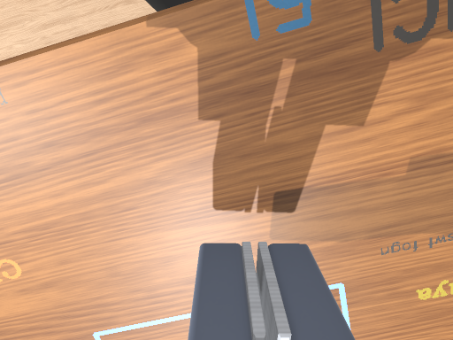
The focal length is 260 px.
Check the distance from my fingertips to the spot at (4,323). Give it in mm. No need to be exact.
124
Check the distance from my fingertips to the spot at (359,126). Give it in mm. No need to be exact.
60
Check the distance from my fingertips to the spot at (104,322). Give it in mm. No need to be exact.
85
